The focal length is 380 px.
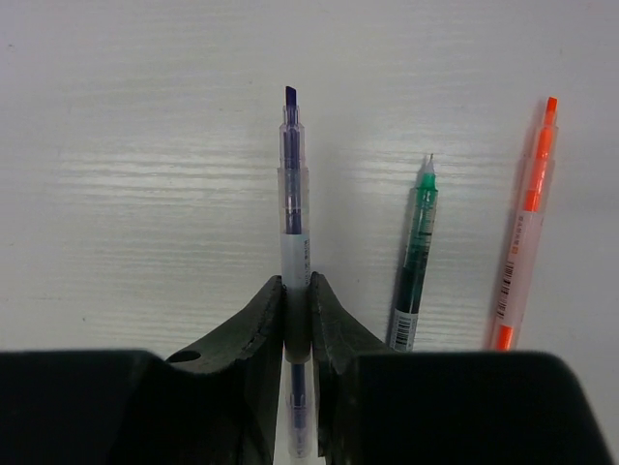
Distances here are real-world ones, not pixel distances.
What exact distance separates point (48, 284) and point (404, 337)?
15.5 centimetres

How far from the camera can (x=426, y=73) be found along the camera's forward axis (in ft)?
0.49

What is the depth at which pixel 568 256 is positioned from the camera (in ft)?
0.52

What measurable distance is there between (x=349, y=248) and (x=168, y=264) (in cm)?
7.7

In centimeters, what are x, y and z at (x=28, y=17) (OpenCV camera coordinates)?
(-11.4, -8.7, 15.2)

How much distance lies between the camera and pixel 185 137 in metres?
0.16

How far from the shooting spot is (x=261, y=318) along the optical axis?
0.326 feet

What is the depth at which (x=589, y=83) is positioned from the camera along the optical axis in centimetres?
14.9

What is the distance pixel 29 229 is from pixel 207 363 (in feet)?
0.46

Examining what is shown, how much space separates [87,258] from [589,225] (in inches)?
8.36

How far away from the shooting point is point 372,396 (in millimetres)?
33

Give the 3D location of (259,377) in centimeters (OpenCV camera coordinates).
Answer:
(-1.0, 2.8, 7.5)

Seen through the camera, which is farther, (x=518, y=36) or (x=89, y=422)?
(x=518, y=36)

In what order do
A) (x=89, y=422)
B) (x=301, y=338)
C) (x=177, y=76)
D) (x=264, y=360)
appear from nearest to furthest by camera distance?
(x=89, y=422) < (x=264, y=360) < (x=301, y=338) < (x=177, y=76)

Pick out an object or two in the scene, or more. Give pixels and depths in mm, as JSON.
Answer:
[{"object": "purple pen", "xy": [293, 184], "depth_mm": 130}, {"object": "orange pen", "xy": [527, 228], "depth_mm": 154}, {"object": "green pen", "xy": [414, 257], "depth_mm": 154}]

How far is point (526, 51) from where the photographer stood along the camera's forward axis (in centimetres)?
14.9

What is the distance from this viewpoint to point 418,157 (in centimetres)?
15.5
